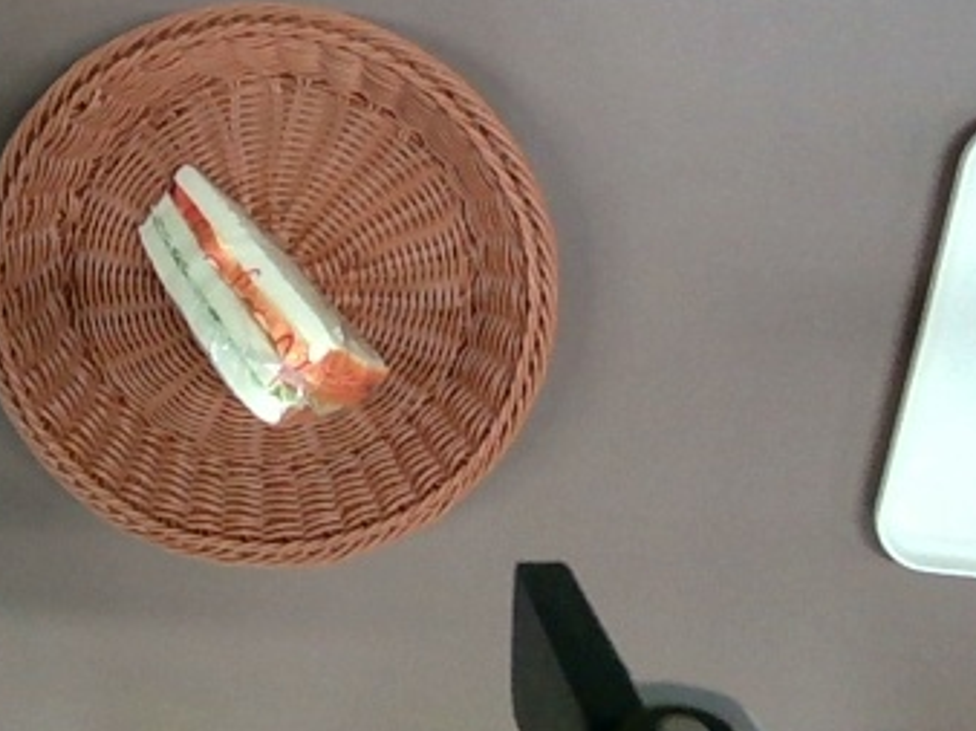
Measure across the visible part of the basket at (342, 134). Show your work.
Real span ≈ 28.8 cm
Edge pixels: (264, 7), (264, 561)
Apparent span = 561 − 7 = 554 px
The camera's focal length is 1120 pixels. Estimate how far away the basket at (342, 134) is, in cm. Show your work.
Distance from the camera = focal length × real span / apparent span = 1120 × 28.8 / 554 = 58.2 cm
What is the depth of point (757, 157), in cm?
58.6
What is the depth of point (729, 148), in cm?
58.5
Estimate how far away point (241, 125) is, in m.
0.581
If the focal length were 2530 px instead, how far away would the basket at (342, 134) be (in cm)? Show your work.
Distance from the camera = focal length × real span / apparent span = 2530 × 28.8 / 554 = 131.5 cm
